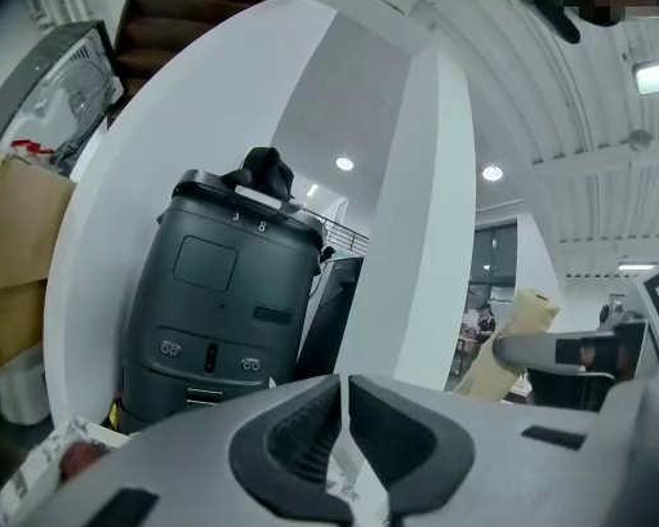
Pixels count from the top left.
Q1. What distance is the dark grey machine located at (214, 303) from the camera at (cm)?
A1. ~48.3cm

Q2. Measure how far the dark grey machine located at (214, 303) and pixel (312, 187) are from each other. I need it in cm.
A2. ~616.4cm

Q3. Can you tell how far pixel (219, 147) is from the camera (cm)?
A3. ~109.4cm

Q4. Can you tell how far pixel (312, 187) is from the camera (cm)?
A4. ~609.7cm

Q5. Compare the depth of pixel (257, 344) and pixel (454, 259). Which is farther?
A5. pixel (257, 344)

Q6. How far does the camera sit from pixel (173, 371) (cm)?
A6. ~41.2cm

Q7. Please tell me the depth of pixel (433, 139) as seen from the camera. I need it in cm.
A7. ~45.8cm

